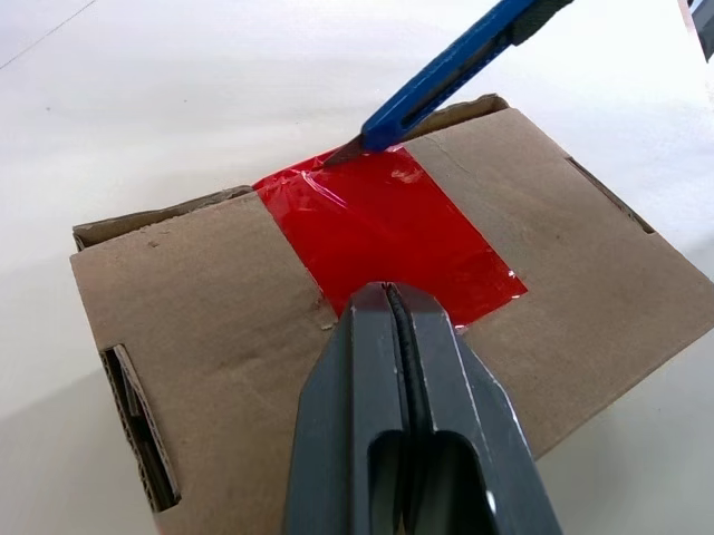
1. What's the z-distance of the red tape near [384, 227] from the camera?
About 12.6 centimeters
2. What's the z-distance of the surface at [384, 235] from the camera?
About 12.4 centimeters
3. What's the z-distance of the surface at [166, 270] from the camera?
About 11.0 centimeters
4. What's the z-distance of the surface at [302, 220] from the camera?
About 12.5 centimeters
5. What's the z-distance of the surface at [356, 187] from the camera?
About 13.4 centimeters
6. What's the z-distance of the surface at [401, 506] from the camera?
About 6.3 centimeters
